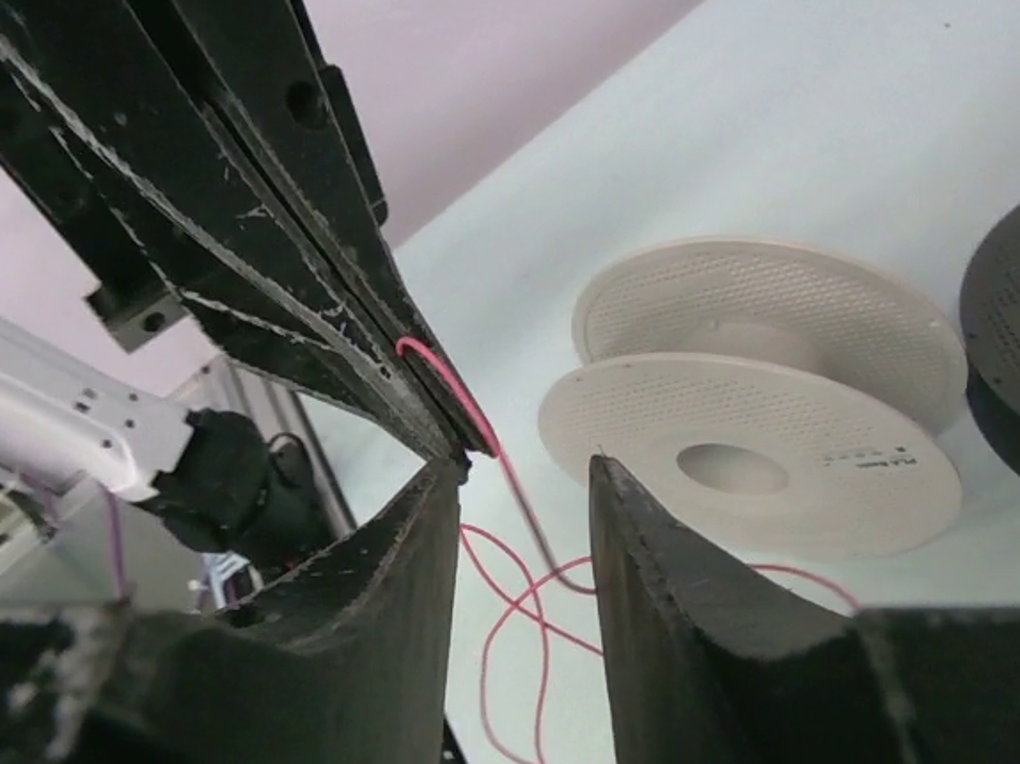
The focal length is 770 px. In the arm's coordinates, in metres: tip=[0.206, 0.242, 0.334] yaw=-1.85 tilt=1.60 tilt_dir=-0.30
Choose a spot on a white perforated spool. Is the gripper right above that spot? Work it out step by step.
White perforated spool: at (855, 495)
Spot straight below the gripper: below the image
Error right in the image ≈ 0.063 m
Error up in the image ≈ 0.107 m
Image right, in the arm's axes = (cos(yaw), sin(yaw)) = (cos(-1.85), sin(-1.85)) = (-0.276, -0.961)
Image up, in the arm's axes = (-sin(yaw), cos(yaw)) = (0.961, -0.276)
Move = error right × image right + error up × image up = 0.063 × (-0.276, -0.961) + 0.107 × (0.961, -0.276) = (0.085, -0.090) m
Target = tip + move = (0.206, 0.242) + (0.085, -0.090) = (0.291, 0.152) m
Distance to move = √(0.085² + (-0.090)²) = 0.124 m
Lined up (within 0.02 m)? 0.124 ≥ 0.02, so no
